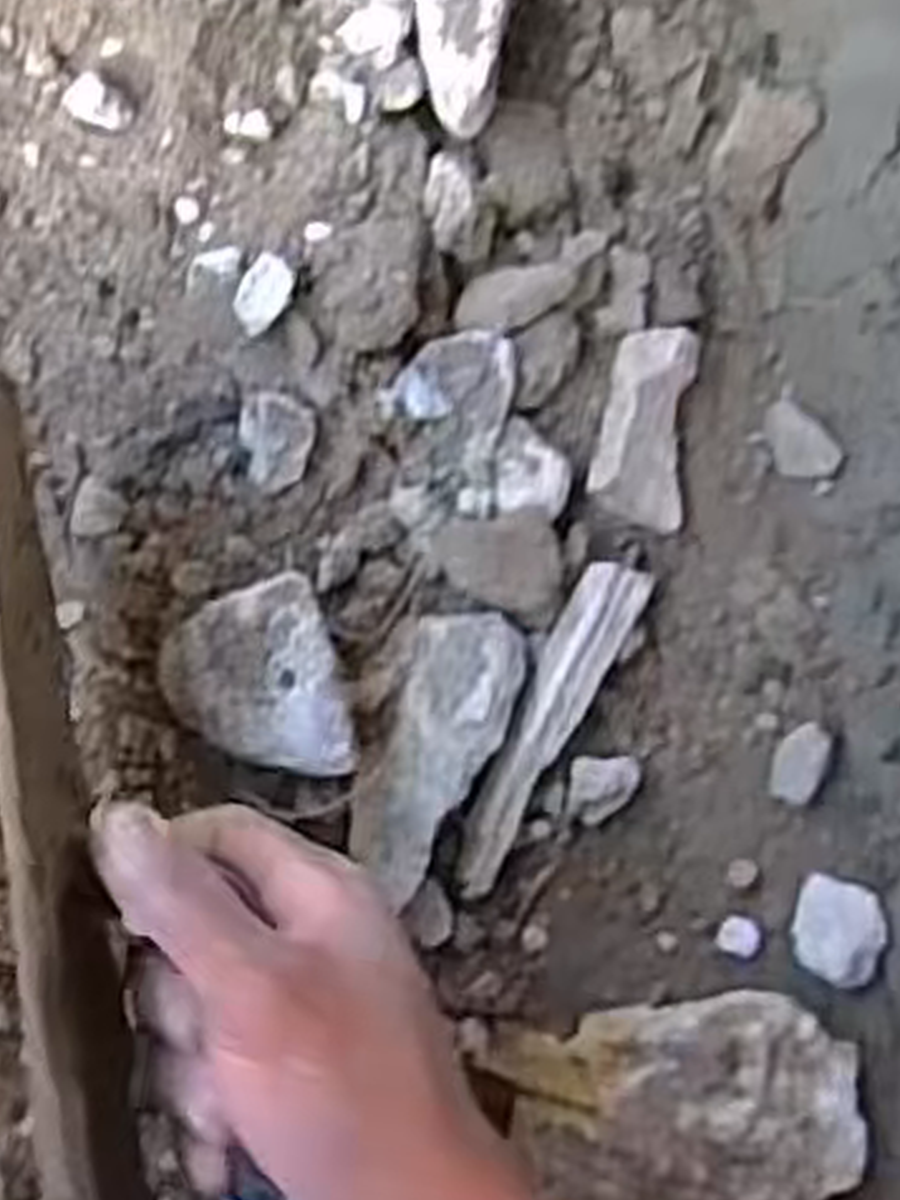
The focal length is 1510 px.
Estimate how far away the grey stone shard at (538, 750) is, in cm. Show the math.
Edge pixels: (626, 566), (456, 881)
Real size ≈ 13.1 cm
Size in pixels = √((626 - 456)² + (881 - 566)²) = 358 px
Depth = focal length · real size / size in pixels = 1510 · 13.1 / 358 = 55.3 cm
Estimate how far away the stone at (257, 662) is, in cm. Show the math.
Edge pixels: (283, 571), (283, 773)
Real size ≈ 6.8 cm
Size in pixels = 773 - 571 = 202 px
Depth = focal length · real size / size in pixels = 1510 · 6.8 / 202 = 50.8 cm
